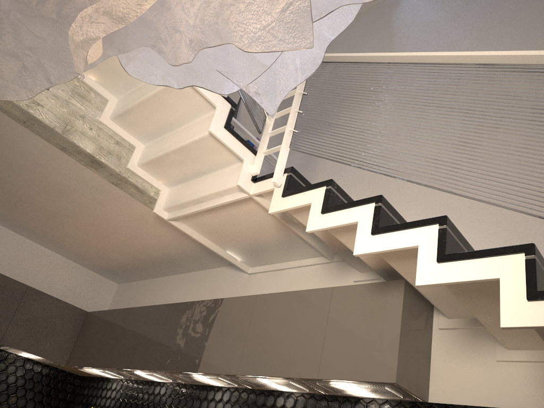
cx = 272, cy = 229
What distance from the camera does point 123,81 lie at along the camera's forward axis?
2963mm

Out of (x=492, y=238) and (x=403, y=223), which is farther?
(x=492, y=238)

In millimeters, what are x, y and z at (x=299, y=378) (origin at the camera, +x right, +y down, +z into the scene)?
(148, 806, 2550)

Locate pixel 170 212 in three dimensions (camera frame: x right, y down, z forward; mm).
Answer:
(-704, -119, 3273)

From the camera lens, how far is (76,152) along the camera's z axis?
2.96 metres

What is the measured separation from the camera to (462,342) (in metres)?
2.43

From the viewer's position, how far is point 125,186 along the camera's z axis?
3.21 meters

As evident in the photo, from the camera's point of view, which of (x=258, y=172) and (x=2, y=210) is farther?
(x=2, y=210)

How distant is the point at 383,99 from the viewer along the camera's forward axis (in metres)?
2.30

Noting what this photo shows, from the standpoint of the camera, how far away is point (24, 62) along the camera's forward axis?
750mm

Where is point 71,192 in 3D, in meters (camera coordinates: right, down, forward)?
(-1.48, -0.28, 3.48)

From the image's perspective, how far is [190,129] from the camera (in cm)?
287

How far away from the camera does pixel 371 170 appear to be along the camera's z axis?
212 cm

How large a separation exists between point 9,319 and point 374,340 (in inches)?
126

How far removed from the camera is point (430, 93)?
2.11 metres

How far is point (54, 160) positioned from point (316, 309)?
6.48 feet

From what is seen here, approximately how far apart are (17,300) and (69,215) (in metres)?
0.94

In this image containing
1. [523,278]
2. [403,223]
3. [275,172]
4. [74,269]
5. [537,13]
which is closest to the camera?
[523,278]

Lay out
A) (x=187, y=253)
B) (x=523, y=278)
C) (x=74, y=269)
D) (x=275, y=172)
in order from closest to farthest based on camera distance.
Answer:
(x=523, y=278)
(x=275, y=172)
(x=187, y=253)
(x=74, y=269)

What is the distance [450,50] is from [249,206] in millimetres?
2045

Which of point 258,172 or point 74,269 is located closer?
point 258,172

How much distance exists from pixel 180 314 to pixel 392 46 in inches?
114

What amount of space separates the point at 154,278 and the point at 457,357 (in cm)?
318
